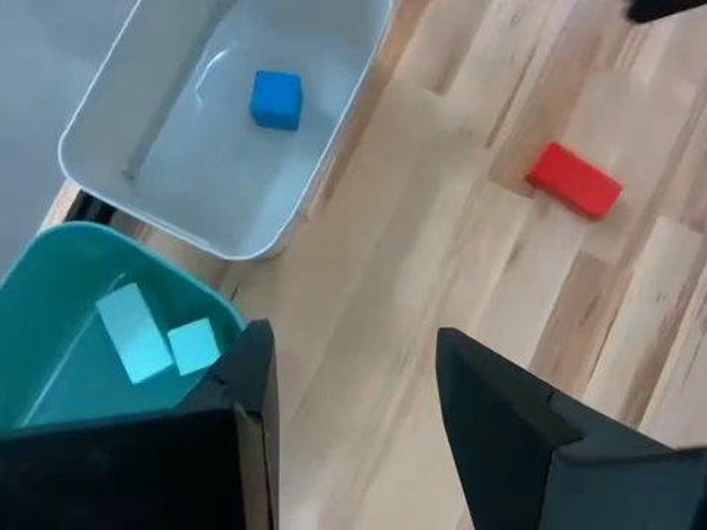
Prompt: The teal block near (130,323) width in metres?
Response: 0.029 m.

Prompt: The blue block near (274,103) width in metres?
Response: 0.033 m.

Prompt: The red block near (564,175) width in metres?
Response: 0.032 m.

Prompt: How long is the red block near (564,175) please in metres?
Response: 0.058 m.

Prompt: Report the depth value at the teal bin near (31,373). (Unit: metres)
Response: 0.319 m.

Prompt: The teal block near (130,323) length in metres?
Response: 0.061 m.

